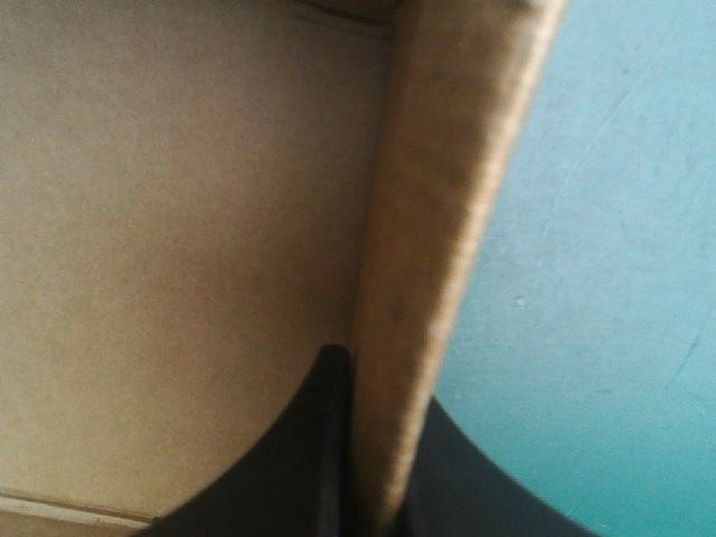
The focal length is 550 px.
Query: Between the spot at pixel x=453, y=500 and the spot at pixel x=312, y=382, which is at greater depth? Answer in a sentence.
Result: That's the spot at pixel x=312, y=382.
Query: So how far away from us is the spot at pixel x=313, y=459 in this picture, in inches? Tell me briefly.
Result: Roughly 3.0 inches.
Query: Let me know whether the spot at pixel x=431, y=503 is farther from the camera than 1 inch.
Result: yep
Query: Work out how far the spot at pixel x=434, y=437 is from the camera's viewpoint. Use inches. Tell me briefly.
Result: Roughly 3.3 inches.
